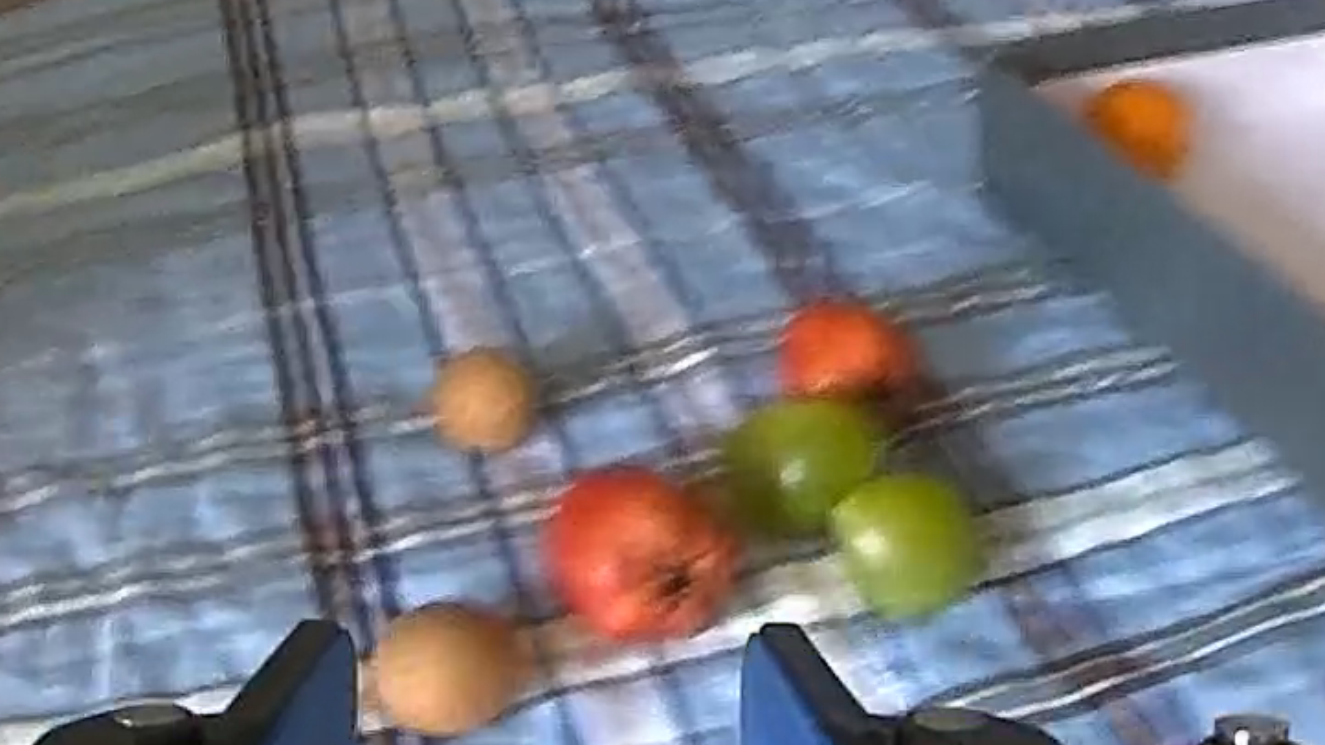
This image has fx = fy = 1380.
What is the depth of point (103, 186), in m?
0.42
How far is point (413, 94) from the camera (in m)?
0.44
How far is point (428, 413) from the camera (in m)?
0.32
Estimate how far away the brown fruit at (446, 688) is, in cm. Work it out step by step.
Real size ≈ 2.4 cm
Edges: (446, 604), (446, 736)
Size in pixels = 736 - 604 = 132 px
Depth = focal length * real size / size in pixels = 1380 * 2.4 / 132 = 25.1 cm
